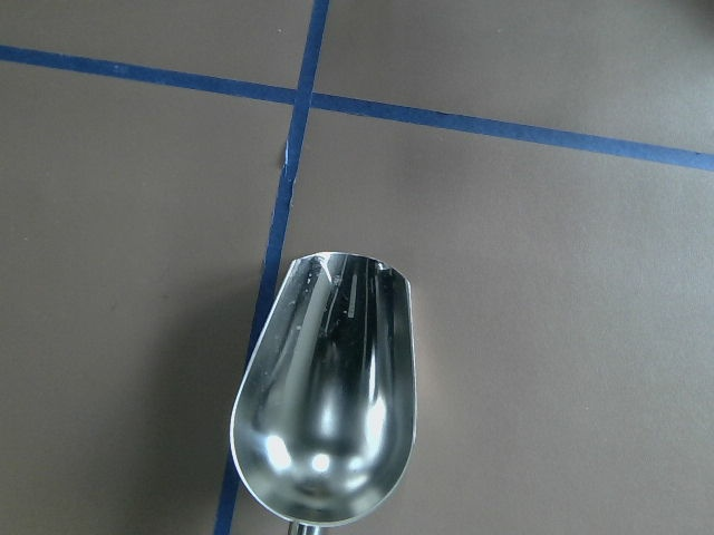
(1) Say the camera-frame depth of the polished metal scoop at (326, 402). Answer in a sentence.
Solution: The polished metal scoop at (326, 402) appears at a camera distance of 28.9 cm.
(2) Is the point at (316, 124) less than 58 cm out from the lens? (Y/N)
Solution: Y
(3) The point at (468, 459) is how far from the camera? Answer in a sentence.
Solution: In camera coordinates, the point at (468, 459) has a depth of 30.9 cm.
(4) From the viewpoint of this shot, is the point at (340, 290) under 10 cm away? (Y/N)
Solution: N
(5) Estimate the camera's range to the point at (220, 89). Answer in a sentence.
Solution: The camera sees the point at (220, 89) at a depth of 32.9 cm.
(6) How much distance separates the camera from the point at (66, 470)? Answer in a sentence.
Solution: The scene depth at the point at (66, 470) is 31.6 cm.
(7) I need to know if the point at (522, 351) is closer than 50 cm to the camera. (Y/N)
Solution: Y
